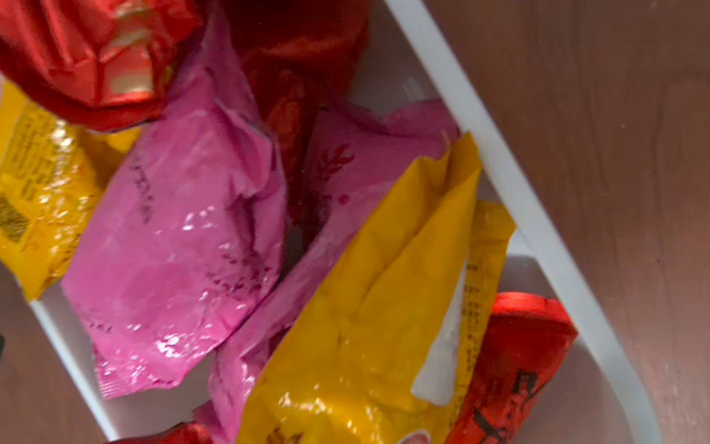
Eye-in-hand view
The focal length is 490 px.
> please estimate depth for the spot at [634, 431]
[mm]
100
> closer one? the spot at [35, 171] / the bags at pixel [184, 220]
bags at pixel [184, 220]
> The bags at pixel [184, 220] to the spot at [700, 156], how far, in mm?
142
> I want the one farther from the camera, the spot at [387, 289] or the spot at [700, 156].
spot at [700, 156]
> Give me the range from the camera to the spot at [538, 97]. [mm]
156
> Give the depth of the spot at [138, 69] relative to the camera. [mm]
114
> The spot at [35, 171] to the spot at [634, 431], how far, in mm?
171
